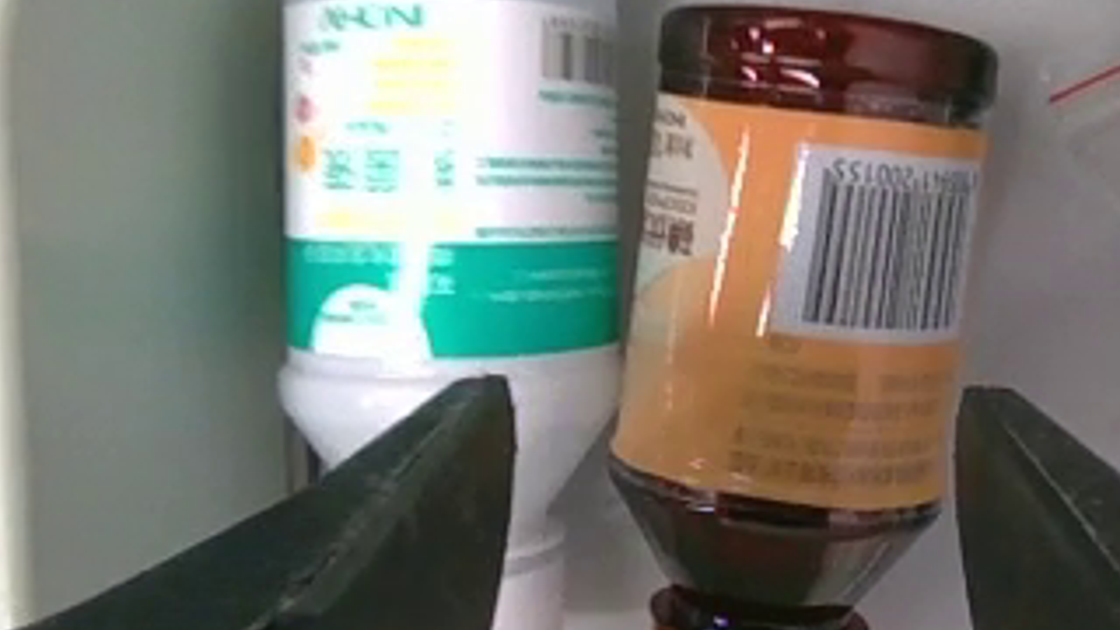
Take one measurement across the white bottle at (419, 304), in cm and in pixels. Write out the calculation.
Physical size ≈ 4.1 cm
Endpoints: (288, 304), (617, 304)
Apparent size = 617 − 288 = 329 px
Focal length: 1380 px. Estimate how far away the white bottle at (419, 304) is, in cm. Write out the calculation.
Depth = focal length × physical size / apparent size = 1380 × 4.1 / 329 = 17.2 cm
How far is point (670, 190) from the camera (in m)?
0.17
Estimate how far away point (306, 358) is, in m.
0.17
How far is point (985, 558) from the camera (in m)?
0.13
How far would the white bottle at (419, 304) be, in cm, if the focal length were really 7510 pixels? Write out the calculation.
Depth = focal length × physical size / apparent size = 7510 × 4.1 / 329 = 93.6 cm
